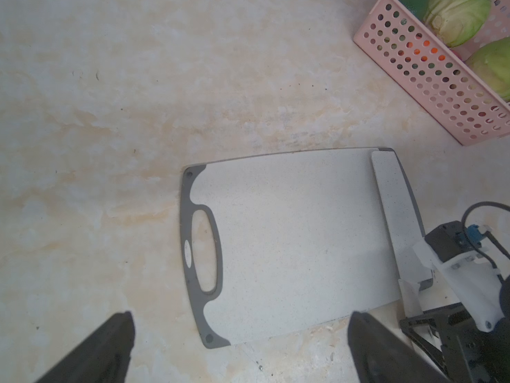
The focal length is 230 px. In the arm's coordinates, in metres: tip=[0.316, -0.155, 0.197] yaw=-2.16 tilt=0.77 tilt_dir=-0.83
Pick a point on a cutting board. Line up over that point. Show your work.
Cutting board: at (305, 262)
Where the gripper would land: (196, 274)
Gap right in the image ~ 0.135 m
Gap up in the image ~ 0.009 m
Image right, in the arm's axes = (cos(yaw), sin(yaw)) = (cos(-2.16), sin(-2.16)) = (-0.556, -0.831)
Image up, in the arm's axes = (-sin(yaw), cos(yaw)) = (0.831, -0.556)
Move = gap right * image right + gap up * image up = 0.135 * (-0.556, -0.831) + 0.009 * (0.831, -0.556) = (-0.068, -0.117) m
Target = tip + move = (0.316, -0.155) + (-0.068, -0.117) = (0.248, -0.272) m
Length of the move = sqrt((-0.068)**2 + (-0.117)**2) = 0.135 m
Lined up to begin with (within 0.02 m)? 0.135 >= 0.02, so no
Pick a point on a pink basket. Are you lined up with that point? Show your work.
Pink basket: at (393, 36)
Where the gripper would land: (196, 274)
Gap right in the image ~ 0.281 m
Gap up in the image ~ 0.315 m
Image right, in the arm's axes = (cos(yaw), sin(yaw)) = (cos(-2.16), sin(-2.16)) = (-0.556, -0.831)
Image up, in the arm's axes = (-sin(yaw), cos(yaw)) = (0.831, -0.556)
Move = gap right * image right + gap up * image up = 0.281 * (-0.556, -0.831) + 0.315 * (0.831, -0.556) = (0.106, -0.409) m
Target = tip + move = (0.316, -0.155) + (0.106, -0.409) = (0.422, -0.564) m
Length of the move = sqrt(0.106**2 + (-0.409)**2) = 0.423 m
Lined up (within 0.02 m)? 0.423 >= 0.02, so no
